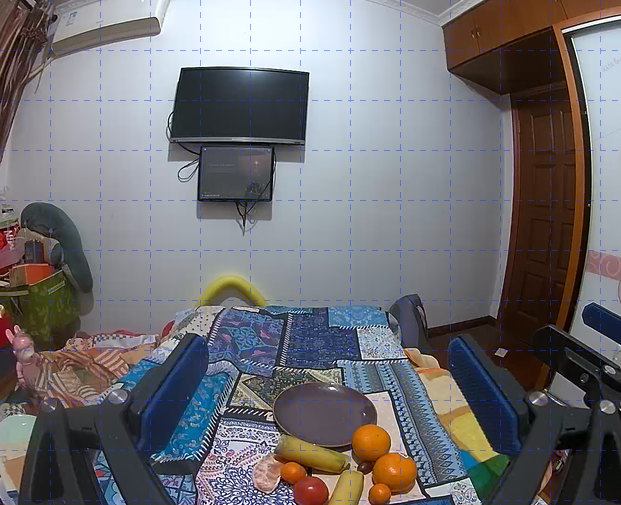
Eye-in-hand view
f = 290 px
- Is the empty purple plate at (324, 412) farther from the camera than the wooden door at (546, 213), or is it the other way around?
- the wooden door
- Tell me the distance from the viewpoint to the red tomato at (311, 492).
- around 281 mm
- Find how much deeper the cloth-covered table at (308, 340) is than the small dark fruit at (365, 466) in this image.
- around 444 mm
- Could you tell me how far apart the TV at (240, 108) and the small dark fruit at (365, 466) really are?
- around 1555 mm
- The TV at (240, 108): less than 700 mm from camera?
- no
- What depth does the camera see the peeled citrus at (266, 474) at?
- around 327 mm
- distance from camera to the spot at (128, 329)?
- around 1460 mm
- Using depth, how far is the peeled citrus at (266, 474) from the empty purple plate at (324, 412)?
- around 196 mm
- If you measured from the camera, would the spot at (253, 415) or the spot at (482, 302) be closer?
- the spot at (253, 415)
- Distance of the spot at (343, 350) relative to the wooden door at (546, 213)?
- around 1929 mm
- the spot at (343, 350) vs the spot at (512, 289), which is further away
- the spot at (512, 289)
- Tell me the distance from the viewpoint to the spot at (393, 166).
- around 1693 mm
